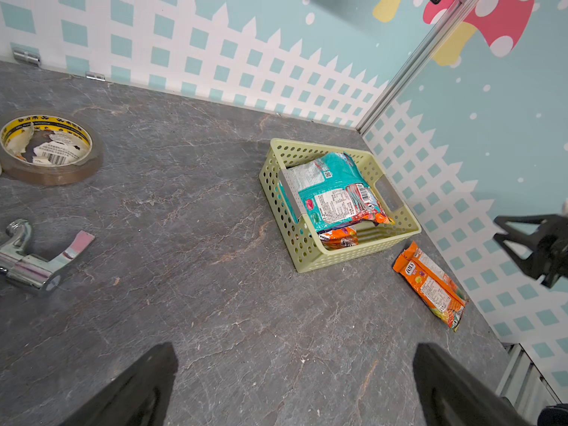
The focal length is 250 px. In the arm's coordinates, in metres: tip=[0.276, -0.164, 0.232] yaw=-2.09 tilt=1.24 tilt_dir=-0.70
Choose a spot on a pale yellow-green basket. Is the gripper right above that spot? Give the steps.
Pale yellow-green basket: at (316, 257)
Going straight down, the gripper lands at: (183, 418)
Gap right in the image ≈ 0.125 m
Gap up in the image ≈ 0.174 m
Image right, in the arm's axes = (cos(yaw), sin(yaw)) = (cos(-2.09), sin(-2.09)) = (-0.496, -0.868)
Image up, in the arm's axes = (-sin(yaw), cos(yaw)) = (0.868, -0.496)
Move = gap right × image right + gap up × image up = 0.125 × (-0.496, -0.868) + 0.174 × (0.868, -0.496) = (0.089, -0.195) m
Target = tip + move = (0.276, -0.164) + (0.089, -0.195) = (0.365, -0.359) m
Length of the move = √(0.089² + (-0.195)²) = 0.214 m
Lined up (within 0.02 m)? 0.214 ≥ 0.02, so no
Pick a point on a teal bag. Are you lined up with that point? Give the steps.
Teal bag: at (336, 191)
Going straight down, the gripper lands at: (183, 418)
Gap right in the image ≈ 0.154 m
Gap up in the image ≈ 0.287 m
Image right, in the arm's axes = (cos(yaw), sin(yaw)) = (cos(-2.09), sin(-2.09)) = (-0.496, -0.868)
Image up, in the arm's axes = (-sin(yaw), cos(yaw)) = (0.868, -0.496)
Move = gap right × image right + gap up × image up = 0.154 × (-0.496, -0.868) + 0.287 × (0.868, -0.496) = (0.173, -0.276) m
Target = tip + move = (0.276, -0.164) + (0.173, -0.276) = (0.449, -0.440) m
Length of the move = √(0.173² + (-0.276)²) = 0.326 m
Lined up (within 0.02 m)? 0.326 ≥ 0.02, so no
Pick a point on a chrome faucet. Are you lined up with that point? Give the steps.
Chrome faucet: at (5, 265)
Going straight down, the gripper lands at: (183, 418)
Gap right in the image ≈ -0.182 m
Gap up in the image ≈ 0.092 m
Image right, in the arm's axes = (cos(yaw), sin(yaw)) = (cos(-2.09), sin(-2.09)) = (-0.496, -0.868)
Image up, in the arm's axes = (-sin(yaw), cos(yaw)) = (0.868, -0.496)
Move = gap right × image right + gap up × image up = -0.182 × (-0.496, -0.868) + 0.092 × (0.868, -0.496) = (0.170, 0.112) m
Target = tip + move = (0.276, -0.164) + (0.170, 0.112) = (0.446, -0.052) m
Length of the move = √(0.170² + 0.112²) = 0.204 m
Lined up (within 0.02 m)? 0.204 ≥ 0.02, so no
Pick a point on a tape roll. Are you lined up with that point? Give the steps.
Tape roll: at (51, 176)
Going straight down, the gripper lands at: (183, 418)
Gap right in the image ≈ -0.205 m
Gap up in the image ≈ 0.198 m
Image right, in the arm's axes = (cos(yaw), sin(yaw)) = (cos(-2.09), sin(-2.09)) = (-0.496, -0.868)
Image up, in the arm's axes = (-sin(yaw), cos(yaw)) = (0.868, -0.496)
Move = gap right × image right + gap up × image up = -0.205 × (-0.496, -0.868) + 0.198 × (0.868, -0.496) = (0.274, 0.080) m
Target = tip + move = (0.276, -0.164) + (0.274, 0.080) = (0.550, -0.084) m
Length of the move = √(0.274² + 0.080²) = 0.285 m
Lined up (within 0.02 m)? 0.285 ≥ 0.02, so no
